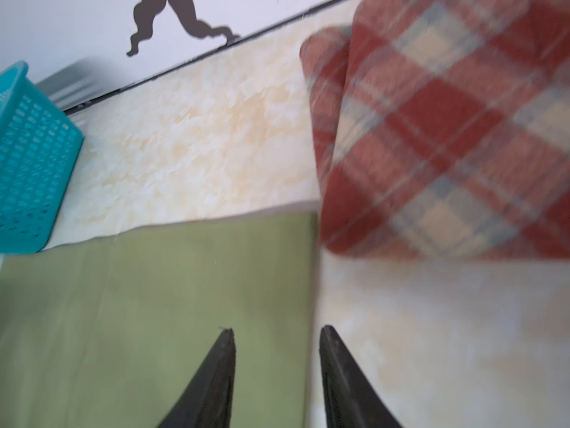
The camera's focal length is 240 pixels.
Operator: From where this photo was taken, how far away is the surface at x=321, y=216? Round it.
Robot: The camera sees the surface at x=321, y=216 at a depth of 16 cm.
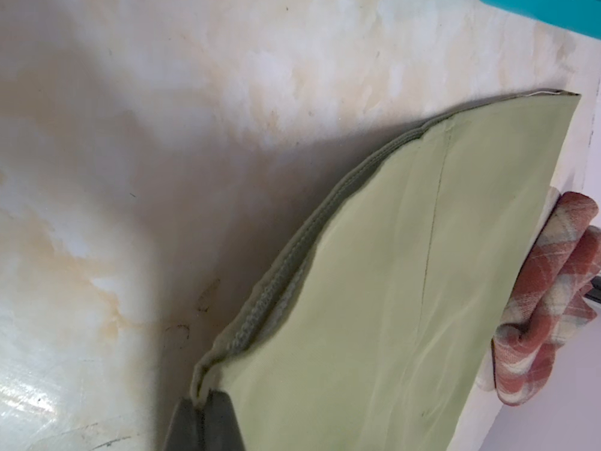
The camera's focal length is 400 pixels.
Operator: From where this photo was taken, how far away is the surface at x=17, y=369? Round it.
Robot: The camera sees the surface at x=17, y=369 at a depth of 11 cm.
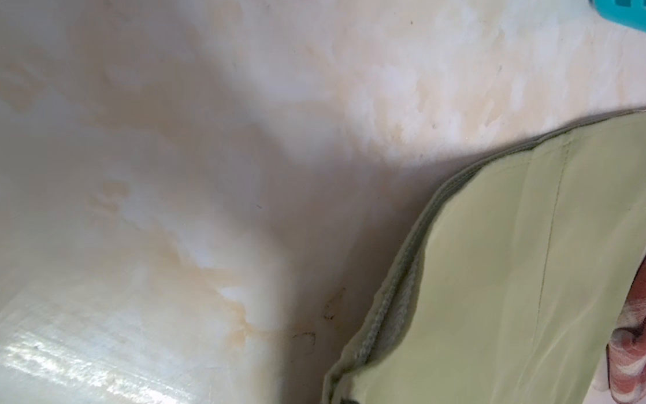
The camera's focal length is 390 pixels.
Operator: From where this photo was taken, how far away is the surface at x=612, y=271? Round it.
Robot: The camera sees the surface at x=612, y=271 at a depth of 37 cm.
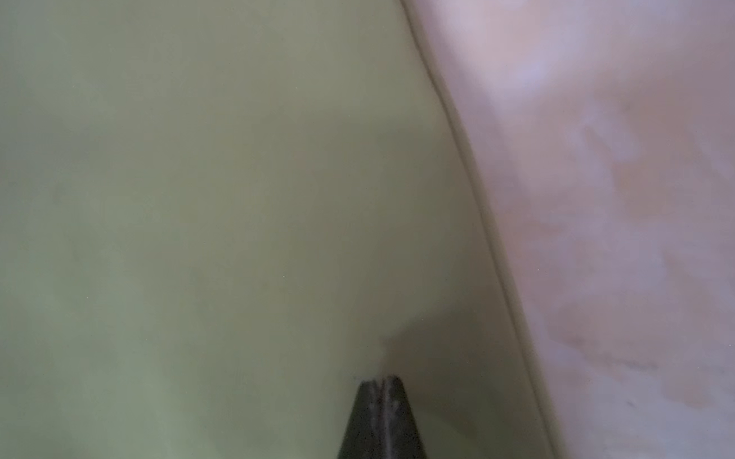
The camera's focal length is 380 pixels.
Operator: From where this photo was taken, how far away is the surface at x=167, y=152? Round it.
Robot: The camera sees the surface at x=167, y=152 at a depth of 11 cm.
